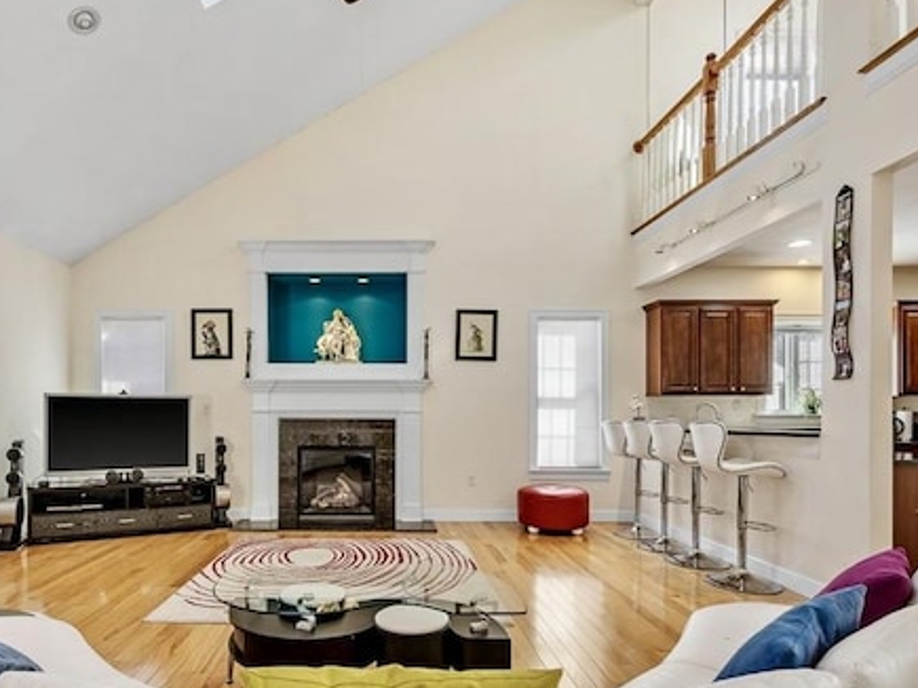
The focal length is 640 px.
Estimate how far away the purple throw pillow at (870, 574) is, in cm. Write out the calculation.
Edge pixels: (818, 594), (905, 551)
True size ~ 20.4 cm
Apparent size = sqrt((905 - 818)**2 + (594 - 551)**2) = 97 px
Distance = focal length * true size / apparent size = 640 * 20.4 / 97 = 134.6 cm
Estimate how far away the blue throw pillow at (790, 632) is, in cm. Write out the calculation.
Edge pixels: (733, 678), (859, 584)
True size ~ 27.6 cm
Apparent size = sqrt((859 - 733)**2 + (678 - 584)**2) = 157 px
Distance = focal length * true size / apparent size = 640 * 27.6 / 157 = 112.5 cm
